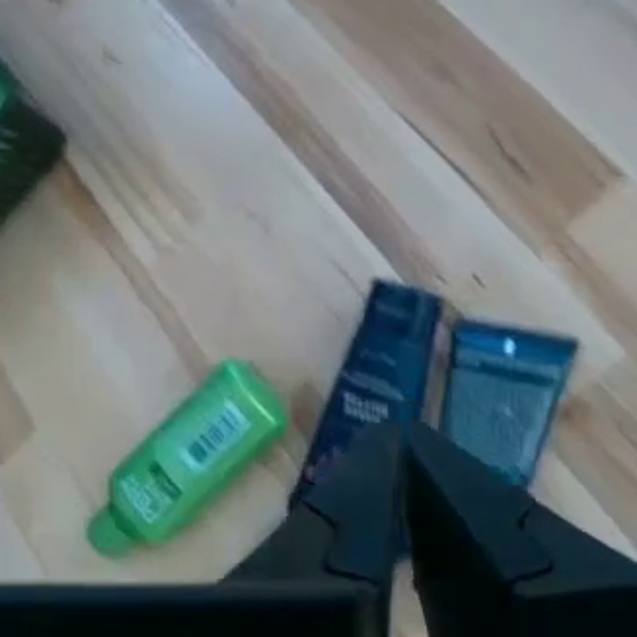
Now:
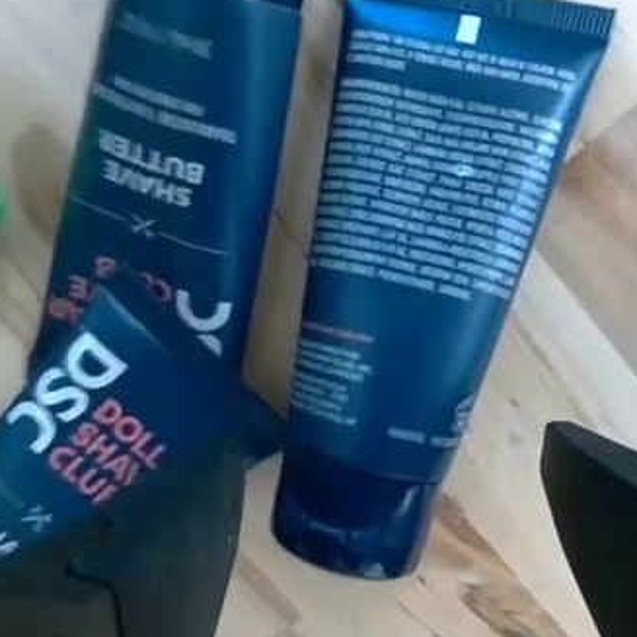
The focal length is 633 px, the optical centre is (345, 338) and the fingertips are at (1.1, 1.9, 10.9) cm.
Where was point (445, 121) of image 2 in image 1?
[498, 388]
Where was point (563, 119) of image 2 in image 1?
[555, 387]
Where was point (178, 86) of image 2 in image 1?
[380, 374]
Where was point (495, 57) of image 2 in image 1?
[520, 360]
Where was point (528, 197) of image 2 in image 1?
[539, 424]
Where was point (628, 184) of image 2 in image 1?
[595, 420]
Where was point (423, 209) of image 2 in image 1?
[488, 428]
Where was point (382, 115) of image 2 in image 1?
[469, 385]
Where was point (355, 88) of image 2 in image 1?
[457, 373]
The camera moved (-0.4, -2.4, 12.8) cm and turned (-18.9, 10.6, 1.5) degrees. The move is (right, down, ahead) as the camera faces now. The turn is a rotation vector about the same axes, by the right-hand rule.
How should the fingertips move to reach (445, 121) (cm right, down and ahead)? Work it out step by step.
Same point in image 1: (498, 388)
Lens distortion: small
With the camera's turn undone = (498, 388) rotated by (18.9, -10.6, -1.5) degrees = (378, 174)
Shift in x = 378 - 445 = -67 px
Pixels from centre = 378 - 345 = 33 px
Depth = (focal length * move right - pixels from centre * move ahead) / shift = (633 * (-0.4) - 33 * 12.8) / (-67) = (-253.2 - 422.4) / (-67) = -675.6 / (-67) = 10.1 cm
Right of the camera = (x - centre x) * depth / focal length = (445 - 345) * 10.1 / 633 = 1.6 cm
Down from the camera = (y - centre y) * depth / focal length = (121 - 338) * 10.1 / 633 = -3.5 cm
Offset = (right, down, depth) - fingertips = (1.6, -3.5, 10.1) - (1.1, 1.9, 10.9) = (0.5, -5.4, -0.8) cm
If I closed now, would that point be between the fingertips? no
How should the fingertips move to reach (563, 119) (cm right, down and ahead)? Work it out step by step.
Same point in image 1: (555, 387)
Lens distortion: small
With the camera's turn undone = (555, 387) rotated by (18.9, -10.6, -1.5) degrees = (433, 172)
Shift in x = 433 - 563 = -130 px
Pixels from centre = 433 - 345 = 88 px
Depth = (focal length * move right - pixels from centre * move ahead) / shift = (633 * (-0.4) - 88 * 12.8) / (-130) = (-253.2 - 1126.4) / (-130) = -1379.6 / (-130) = 10.6 cm
Right of the camera = (x - centre x) * depth / focal length = (563 - 345) * 10.6 / 633 = 3.7 cm
Down from the camera = (y - centre y) * depth / focal length = (119 - 338) * 10.6 / 633 = -3.7 cm
Offset = (right, down, depth) - fingertips = (3.7, -3.7, 10.6) - (1.1, 1.9, 10.9) = (2.6, -5.6, -0.3) cm
If I closed now, would that point be between the fingertips? no
